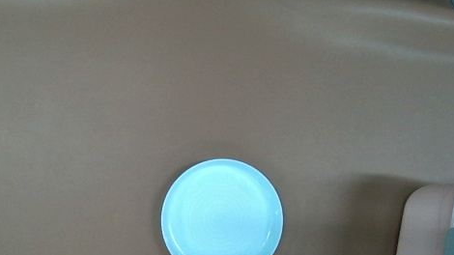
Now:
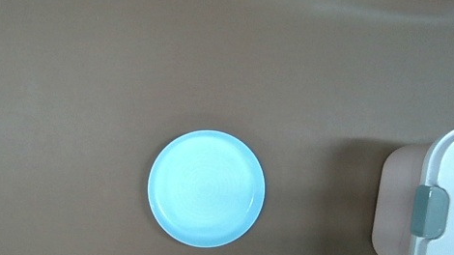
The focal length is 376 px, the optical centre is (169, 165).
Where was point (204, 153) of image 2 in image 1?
[221, 182]
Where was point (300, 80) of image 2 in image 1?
[322, 113]
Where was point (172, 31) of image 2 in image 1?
[193, 57]
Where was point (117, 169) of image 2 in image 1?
[130, 194]
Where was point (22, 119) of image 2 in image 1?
[35, 137]
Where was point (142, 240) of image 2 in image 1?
out of view
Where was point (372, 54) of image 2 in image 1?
[395, 90]
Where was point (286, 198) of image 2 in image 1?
[304, 233]
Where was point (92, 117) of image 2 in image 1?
[107, 139]
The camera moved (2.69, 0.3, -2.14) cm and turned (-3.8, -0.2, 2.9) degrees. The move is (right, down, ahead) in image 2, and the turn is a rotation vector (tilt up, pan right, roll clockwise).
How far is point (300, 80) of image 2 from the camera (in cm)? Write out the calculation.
In image 1: (322, 113)
Lens distortion: small
With the camera's turn undone = (322, 113) rotated by (3.8, 0.2, -2.9) degrees = (322, 79)
Shift in x = 322 − 300 = 22 px
Pixels from centre = 322 − 169 = 153 px
Depth = (focal length × move right − pixels from centre × move ahead) / shift = (376 × 2.69 − 153 × (-2.14)) / 22 = (1011.44 − (-327.42)) / 22 = 1338.86 / 22 = 60.9 cm
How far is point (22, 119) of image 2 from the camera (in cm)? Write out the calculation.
In image 1: (35, 137)
Lens distortion: small
With the camera's turn undone = (35, 137) rotated by (3.8, 0.2, -2.9) degrees = (34, 119)
Shift in x = 34 − 22 = 12 px
Pixels from centre = 34 − 169 = -135 px
Depth = (focal length × move right − pixels from centre × move ahead) / shift = (376 × 2.69 − (-135) × (-2.14)) / 12 = (1011.44 − 288.9) / 12 = 722.54 / 12 = 60.2 cm
